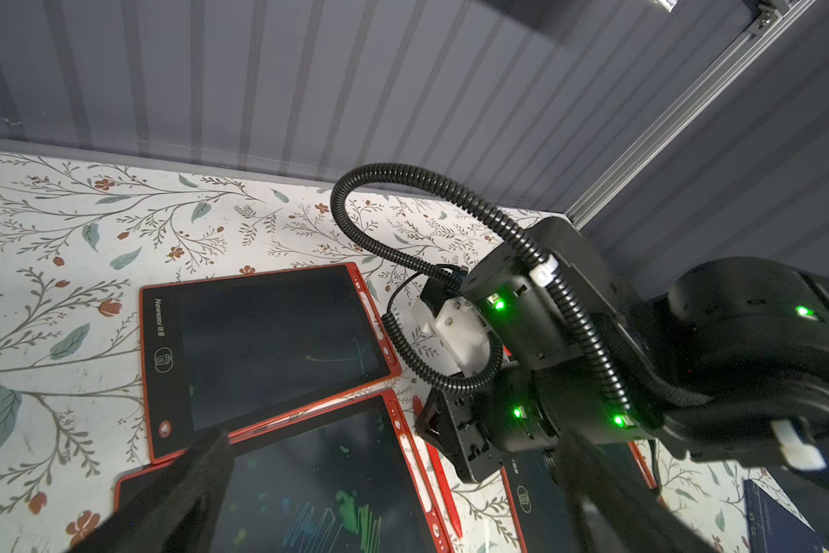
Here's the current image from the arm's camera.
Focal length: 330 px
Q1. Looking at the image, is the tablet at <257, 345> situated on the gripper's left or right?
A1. left

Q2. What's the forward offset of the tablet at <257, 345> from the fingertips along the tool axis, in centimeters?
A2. about 18.2 centimeters

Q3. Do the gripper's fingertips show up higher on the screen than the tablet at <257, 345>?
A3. no

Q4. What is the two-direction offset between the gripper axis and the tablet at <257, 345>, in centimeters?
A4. left 12.5 centimeters / down 12.6 centimeters

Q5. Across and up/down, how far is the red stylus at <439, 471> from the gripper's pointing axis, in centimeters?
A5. right 4.4 centimeters / down 22.0 centimeters

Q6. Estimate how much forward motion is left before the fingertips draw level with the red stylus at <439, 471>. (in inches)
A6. about 5.1 inches

